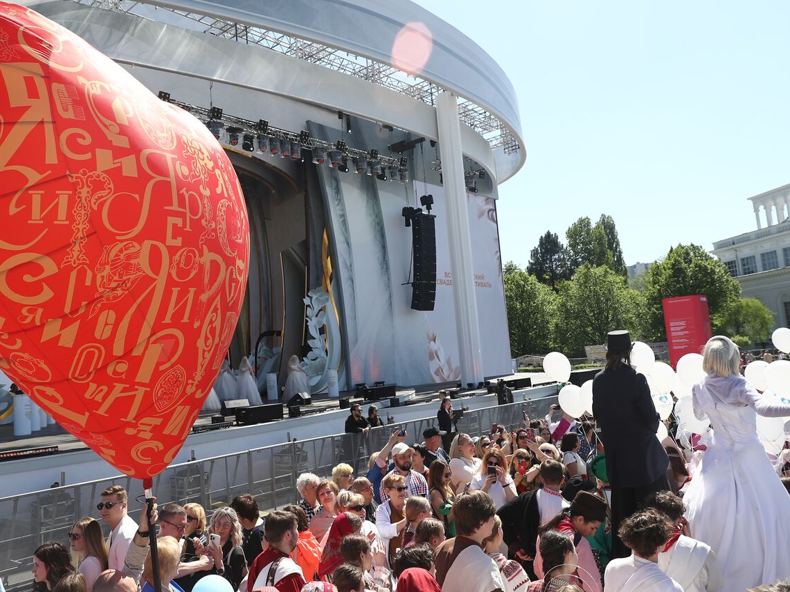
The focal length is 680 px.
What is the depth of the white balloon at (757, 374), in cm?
733.6
